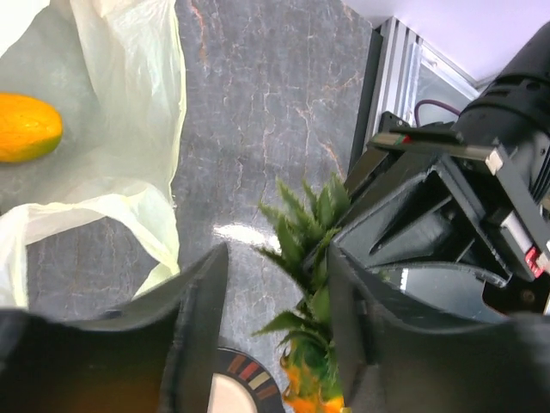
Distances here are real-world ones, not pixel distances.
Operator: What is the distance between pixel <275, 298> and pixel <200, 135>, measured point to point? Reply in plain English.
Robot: That's roughly 242 mm.
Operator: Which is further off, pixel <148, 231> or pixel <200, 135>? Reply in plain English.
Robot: Pixel <200, 135>, it's more distant.
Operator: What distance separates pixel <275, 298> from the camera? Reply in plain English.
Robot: 465 mm from the camera.
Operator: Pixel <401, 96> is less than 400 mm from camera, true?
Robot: no
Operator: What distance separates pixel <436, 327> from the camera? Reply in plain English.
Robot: 61 mm or so.
